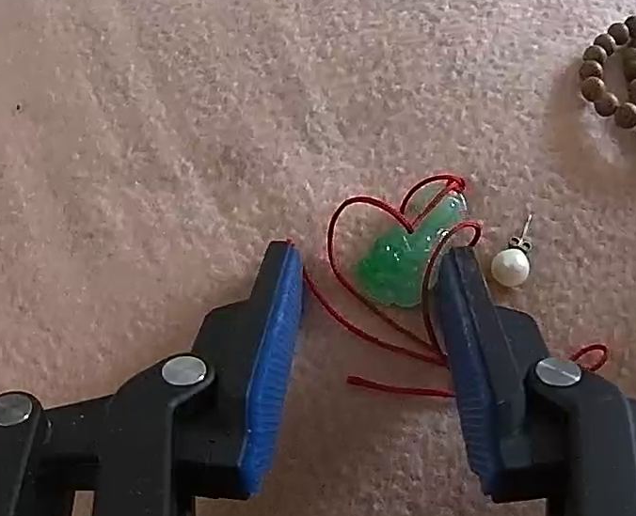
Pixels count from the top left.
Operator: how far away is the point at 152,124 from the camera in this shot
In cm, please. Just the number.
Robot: 14.8
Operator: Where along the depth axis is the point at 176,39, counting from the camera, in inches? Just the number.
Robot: 6.3
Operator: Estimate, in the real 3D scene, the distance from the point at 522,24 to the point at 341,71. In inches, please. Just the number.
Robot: 2.3
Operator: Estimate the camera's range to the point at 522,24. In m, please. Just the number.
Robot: 0.155
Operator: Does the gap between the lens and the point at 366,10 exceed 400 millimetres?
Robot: nope
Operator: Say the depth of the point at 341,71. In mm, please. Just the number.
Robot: 151
